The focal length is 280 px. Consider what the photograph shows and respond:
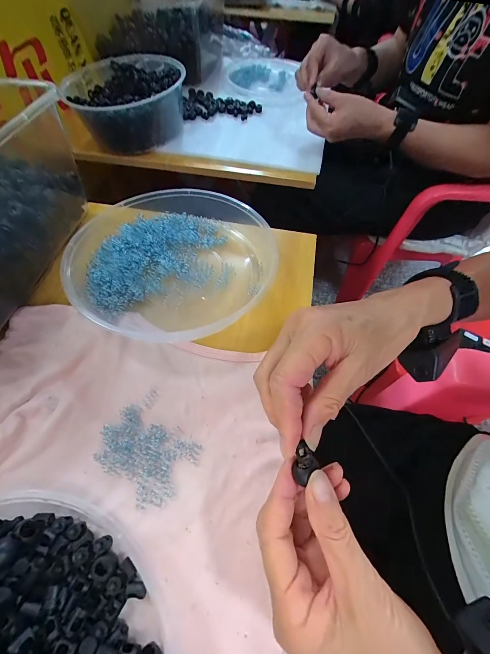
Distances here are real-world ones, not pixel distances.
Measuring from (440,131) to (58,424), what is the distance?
2.257 ft

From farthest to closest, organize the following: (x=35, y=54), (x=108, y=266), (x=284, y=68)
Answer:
(x=284, y=68) → (x=35, y=54) → (x=108, y=266)

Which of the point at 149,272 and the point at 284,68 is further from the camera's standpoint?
the point at 284,68

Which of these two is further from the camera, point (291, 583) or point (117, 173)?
point (117, 173)

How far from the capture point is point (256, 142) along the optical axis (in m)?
0.63

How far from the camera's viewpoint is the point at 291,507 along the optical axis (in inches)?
6.78

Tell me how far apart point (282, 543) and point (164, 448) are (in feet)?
0.42

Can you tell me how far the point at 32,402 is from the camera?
0.857 ft

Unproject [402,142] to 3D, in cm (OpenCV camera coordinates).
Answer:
(27.0, -31.6, 48.2)

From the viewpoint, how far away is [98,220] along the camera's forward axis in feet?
1.33

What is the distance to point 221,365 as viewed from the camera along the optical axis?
290mm

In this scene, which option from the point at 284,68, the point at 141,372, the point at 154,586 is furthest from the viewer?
the point at 284,68

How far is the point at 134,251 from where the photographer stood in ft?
1.13

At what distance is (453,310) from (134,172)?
61.1 centimetres

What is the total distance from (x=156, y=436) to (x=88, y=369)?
9.9 cm

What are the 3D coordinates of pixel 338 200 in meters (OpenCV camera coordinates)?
(0.189, -0.256, 0.570)

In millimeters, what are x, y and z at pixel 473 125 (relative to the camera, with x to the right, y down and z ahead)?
(377, -332, 466)

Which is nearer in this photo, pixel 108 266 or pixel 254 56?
pixel 108 266

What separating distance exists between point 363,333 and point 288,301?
0.674ft

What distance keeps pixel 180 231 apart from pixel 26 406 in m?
0.26

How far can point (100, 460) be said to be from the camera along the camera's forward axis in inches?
9.51

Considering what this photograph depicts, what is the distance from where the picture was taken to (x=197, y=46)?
2.179 feet

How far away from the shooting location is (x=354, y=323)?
0.18 metres
